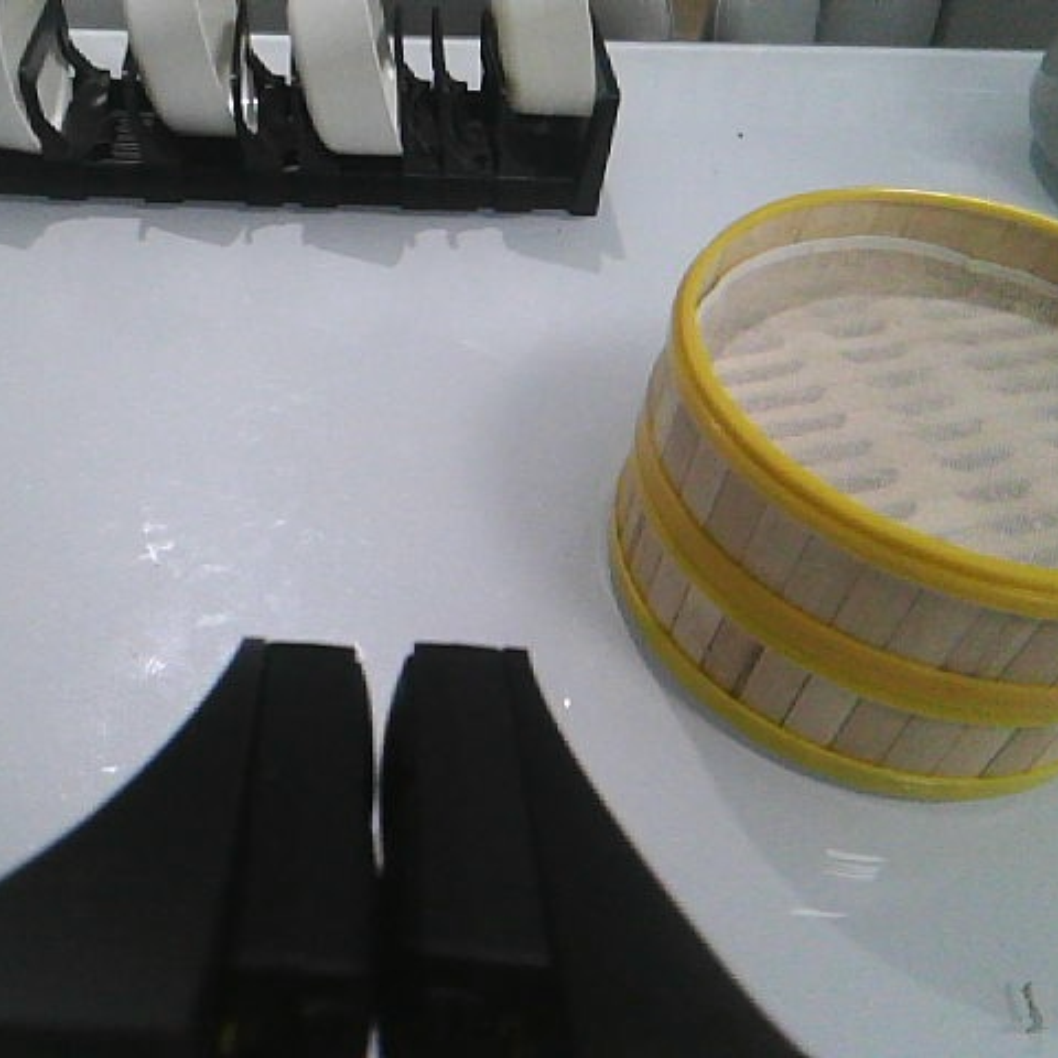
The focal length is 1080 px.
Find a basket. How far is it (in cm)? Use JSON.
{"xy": [847, 538], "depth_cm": 33.9}
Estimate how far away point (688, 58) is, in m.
0.804
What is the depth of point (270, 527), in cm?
48.9
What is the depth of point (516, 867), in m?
0.081
